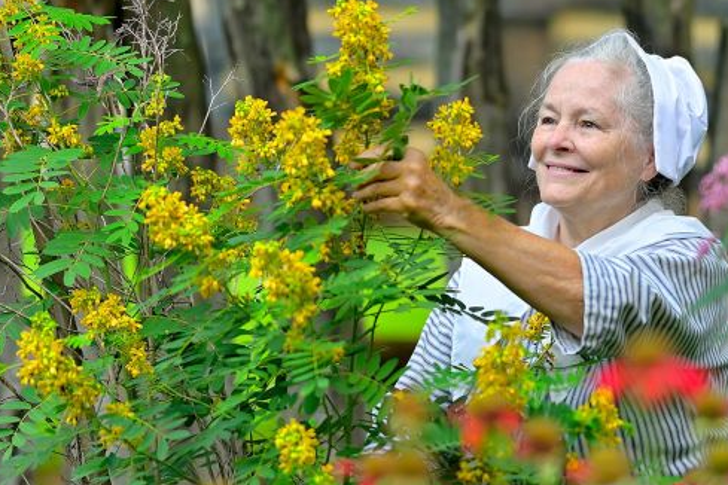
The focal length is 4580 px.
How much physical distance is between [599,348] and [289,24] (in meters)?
4.33

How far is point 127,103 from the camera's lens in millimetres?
7722

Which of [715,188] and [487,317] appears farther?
[487,317]

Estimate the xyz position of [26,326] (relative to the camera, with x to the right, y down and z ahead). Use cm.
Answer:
(-54, 13, 736)

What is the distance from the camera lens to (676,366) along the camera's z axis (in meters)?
4.62

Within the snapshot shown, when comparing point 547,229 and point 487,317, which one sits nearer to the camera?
point 487,317

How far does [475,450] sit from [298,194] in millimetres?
515

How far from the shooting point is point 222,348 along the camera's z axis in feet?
21.2

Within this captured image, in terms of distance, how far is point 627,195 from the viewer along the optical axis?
26.0ft

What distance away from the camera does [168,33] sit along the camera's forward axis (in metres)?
7.90

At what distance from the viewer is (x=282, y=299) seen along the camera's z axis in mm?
6104

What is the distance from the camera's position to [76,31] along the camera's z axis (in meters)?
9.16

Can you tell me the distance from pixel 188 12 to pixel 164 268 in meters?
3.86

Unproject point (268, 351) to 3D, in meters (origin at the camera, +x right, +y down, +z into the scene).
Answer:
(-0.13, 0.15, 6.20)

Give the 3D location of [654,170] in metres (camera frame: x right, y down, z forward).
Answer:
(0.50, -0.13, 7.93)

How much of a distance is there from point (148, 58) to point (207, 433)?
0.73 m

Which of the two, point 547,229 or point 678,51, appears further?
point 678,51

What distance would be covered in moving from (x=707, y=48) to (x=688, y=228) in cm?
2374

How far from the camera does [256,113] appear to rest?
629cm

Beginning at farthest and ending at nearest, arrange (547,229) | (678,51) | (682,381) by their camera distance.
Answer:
(678,51)
(547,229)
(682,381)

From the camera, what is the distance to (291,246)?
20.4 ft

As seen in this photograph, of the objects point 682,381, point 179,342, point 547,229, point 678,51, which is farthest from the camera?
point 678,51

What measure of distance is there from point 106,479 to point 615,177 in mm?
1304
